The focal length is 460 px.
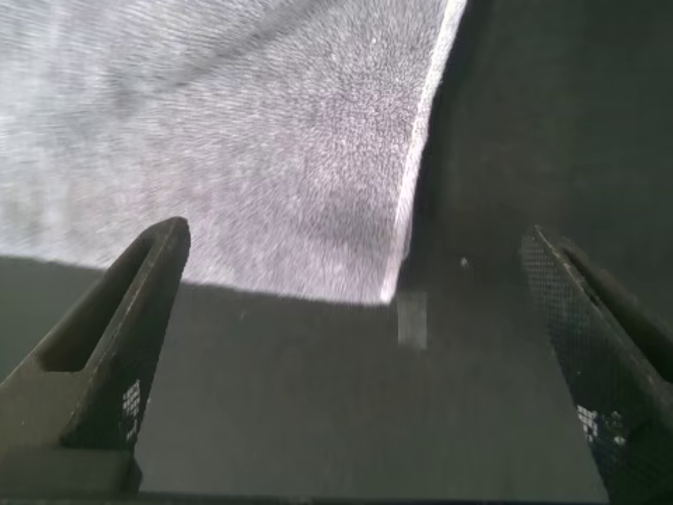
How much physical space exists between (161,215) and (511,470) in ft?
0.751

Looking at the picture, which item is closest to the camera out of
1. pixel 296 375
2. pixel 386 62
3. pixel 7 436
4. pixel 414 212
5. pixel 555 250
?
pixel 7 436

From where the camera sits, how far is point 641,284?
0.656 feet

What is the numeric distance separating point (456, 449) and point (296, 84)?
0.206 metres

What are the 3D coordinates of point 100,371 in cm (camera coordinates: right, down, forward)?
(-3.8, 1.9, 7.2)

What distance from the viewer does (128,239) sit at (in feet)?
0.716

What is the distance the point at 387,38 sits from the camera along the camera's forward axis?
168 mm

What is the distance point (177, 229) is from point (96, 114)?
120mm

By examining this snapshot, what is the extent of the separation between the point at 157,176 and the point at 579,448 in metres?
0.251

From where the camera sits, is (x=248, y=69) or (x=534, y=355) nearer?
(x=248, y=69)

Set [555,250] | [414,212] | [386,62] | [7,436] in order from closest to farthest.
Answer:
[7,436], [555,250], [386,62], [414,212]

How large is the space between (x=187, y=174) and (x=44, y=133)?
6.9 centimetres

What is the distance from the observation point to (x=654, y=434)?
76 mm

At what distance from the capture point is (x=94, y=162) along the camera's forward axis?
0.666 ft

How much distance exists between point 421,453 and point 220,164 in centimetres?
19.0

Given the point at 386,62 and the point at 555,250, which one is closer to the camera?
the point at 555,250

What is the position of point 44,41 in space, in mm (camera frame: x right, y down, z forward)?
(-121, -88, 183)

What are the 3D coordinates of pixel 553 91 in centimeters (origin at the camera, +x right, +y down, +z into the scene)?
(8.1, -6.0, 17.5)

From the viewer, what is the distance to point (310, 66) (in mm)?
176

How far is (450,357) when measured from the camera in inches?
8.97

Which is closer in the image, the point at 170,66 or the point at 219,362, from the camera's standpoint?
the point at 170,66

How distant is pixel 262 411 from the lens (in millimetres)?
261

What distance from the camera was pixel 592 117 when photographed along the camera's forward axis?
0.579 feet
